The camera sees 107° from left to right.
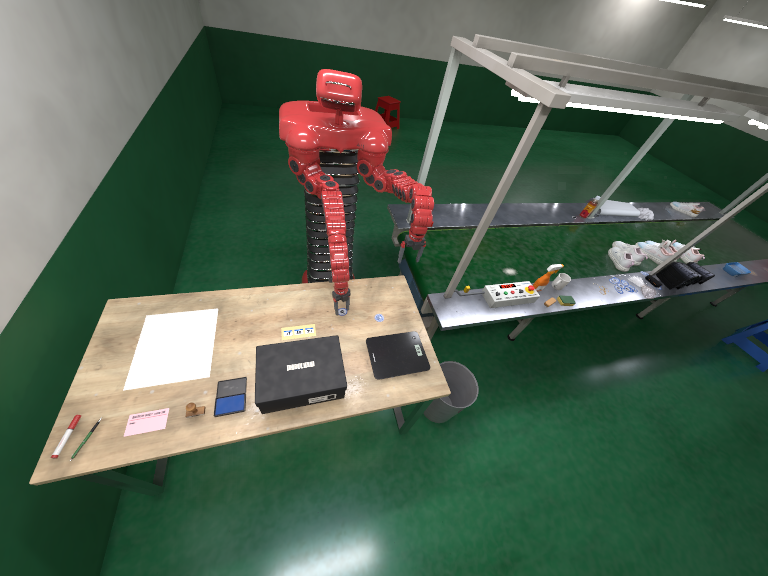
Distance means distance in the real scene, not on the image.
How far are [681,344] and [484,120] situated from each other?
555.6cm

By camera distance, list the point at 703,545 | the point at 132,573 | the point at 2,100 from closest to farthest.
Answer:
the point at 2,100 < the point at 132,573 < the point at 703,545

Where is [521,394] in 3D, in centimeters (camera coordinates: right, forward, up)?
(108.2, 225.6, -83.8)

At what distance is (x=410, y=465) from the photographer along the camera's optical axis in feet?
5.95

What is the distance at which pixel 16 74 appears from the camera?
1.14 metres

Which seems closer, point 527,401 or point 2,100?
point 2,100

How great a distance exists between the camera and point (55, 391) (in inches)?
46.50

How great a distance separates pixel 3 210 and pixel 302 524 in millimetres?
1891

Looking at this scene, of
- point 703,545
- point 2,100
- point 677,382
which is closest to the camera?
point 2,100

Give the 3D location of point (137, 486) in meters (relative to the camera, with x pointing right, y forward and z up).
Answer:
(-1.140, 1.326, -0.918)

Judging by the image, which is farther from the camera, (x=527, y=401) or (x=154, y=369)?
(x=527, y=401)

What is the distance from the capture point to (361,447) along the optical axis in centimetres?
183.5

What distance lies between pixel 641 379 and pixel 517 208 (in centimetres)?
186.6

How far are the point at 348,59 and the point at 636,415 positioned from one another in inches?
243.64

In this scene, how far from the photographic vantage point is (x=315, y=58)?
4804 mm

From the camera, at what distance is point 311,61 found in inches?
189.79

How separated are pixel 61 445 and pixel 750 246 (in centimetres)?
527.7

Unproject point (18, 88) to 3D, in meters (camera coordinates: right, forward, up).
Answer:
(-1.460, 1.146, 0.797)

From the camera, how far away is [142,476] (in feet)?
5.16

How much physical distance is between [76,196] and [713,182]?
9653mm

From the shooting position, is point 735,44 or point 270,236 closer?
point 270,236

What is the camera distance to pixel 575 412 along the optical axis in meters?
2.23

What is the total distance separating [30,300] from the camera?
1.11 metres
